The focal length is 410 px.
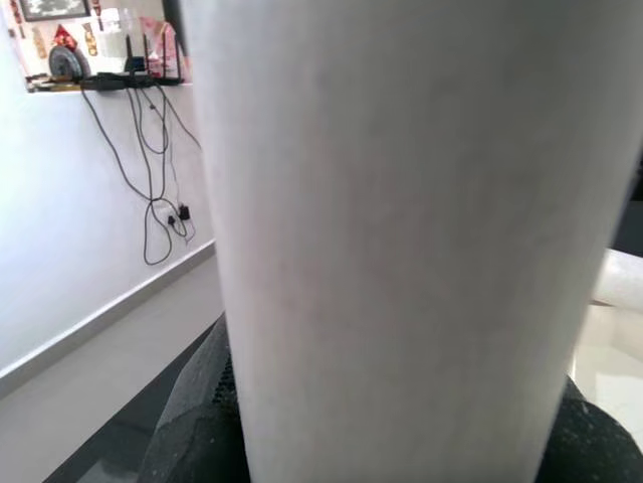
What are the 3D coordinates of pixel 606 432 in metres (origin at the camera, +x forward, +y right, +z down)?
(0.061, 0.044, 0.029)

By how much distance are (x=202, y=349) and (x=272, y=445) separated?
0.071 feet

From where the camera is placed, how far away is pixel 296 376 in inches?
2.25

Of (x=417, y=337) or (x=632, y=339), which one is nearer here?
(x=417, y=337)

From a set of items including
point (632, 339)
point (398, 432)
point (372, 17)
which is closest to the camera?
point (372, 17)

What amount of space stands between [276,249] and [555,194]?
0.108ft

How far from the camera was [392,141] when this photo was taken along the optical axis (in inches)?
1.66

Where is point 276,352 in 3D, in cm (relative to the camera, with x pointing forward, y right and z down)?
(5.7, -0.6, 1.5)

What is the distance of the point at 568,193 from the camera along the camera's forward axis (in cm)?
4.5

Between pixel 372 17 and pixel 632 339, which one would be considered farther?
pixel 632 339

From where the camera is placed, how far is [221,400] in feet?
0.208

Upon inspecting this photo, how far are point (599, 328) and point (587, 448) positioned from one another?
10.13 inches

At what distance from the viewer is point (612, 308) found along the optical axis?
279mm

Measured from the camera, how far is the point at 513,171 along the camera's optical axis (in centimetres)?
4.3

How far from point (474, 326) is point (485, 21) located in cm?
3.5

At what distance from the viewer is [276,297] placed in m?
0.053

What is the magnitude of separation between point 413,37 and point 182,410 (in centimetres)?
6.0

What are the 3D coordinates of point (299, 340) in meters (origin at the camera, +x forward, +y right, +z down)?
(0.055, -0.003, 0.013)

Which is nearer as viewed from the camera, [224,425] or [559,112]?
[559,112]

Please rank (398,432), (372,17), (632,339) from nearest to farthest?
(372,17)
(398,432)
(632,339)

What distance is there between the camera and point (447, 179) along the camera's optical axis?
0.044 meters

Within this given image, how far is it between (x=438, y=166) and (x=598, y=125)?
1.8cm

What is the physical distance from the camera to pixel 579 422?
6.3 cm
